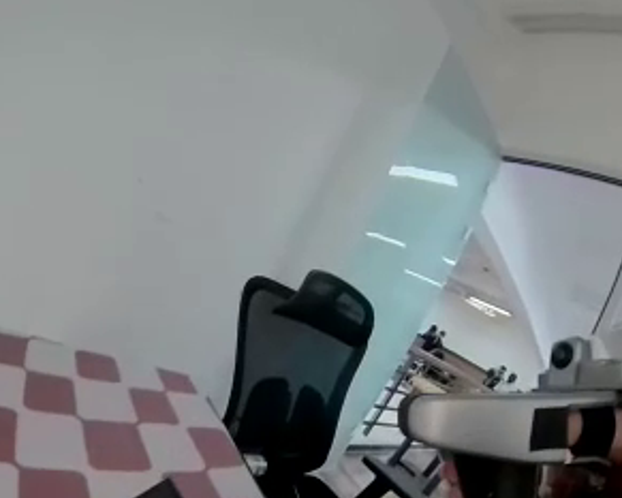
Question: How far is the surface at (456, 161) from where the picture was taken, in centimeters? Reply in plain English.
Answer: I'd estimate 172.3 centimetres.

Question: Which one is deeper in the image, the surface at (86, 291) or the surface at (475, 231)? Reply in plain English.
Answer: The surface at (475, 231) is further.

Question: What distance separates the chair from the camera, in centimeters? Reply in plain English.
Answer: The camera is 94.5 centimetres from the chair.

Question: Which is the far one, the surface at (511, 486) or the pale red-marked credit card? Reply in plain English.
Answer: I don't see the pale red-marked credit card anywhere in the frame.

